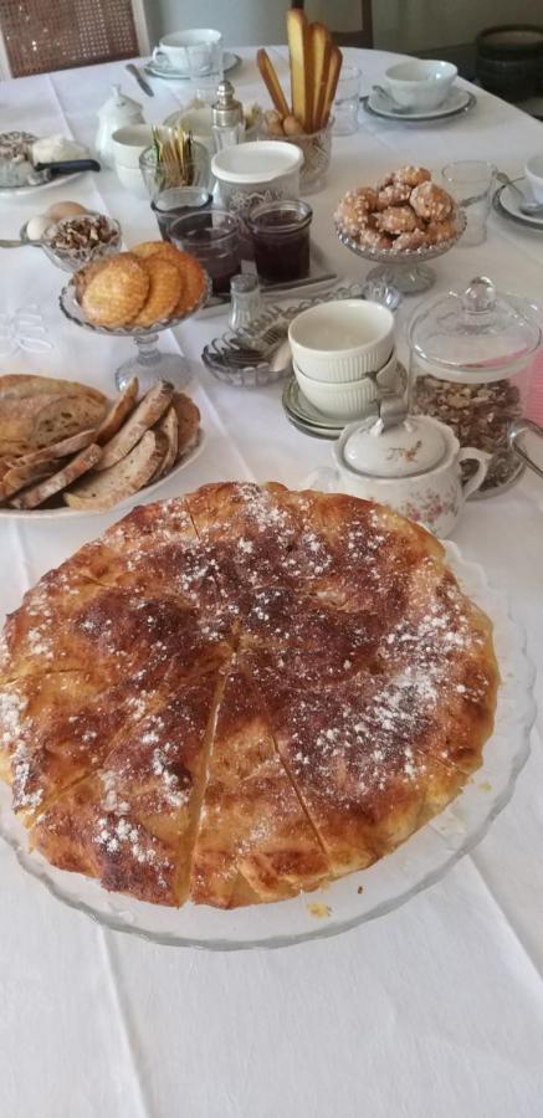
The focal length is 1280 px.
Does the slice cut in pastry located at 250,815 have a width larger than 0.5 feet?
no

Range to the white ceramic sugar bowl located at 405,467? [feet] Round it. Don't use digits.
three feet

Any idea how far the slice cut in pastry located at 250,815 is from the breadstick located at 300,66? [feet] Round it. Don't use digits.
four feet

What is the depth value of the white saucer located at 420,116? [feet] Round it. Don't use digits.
six feet

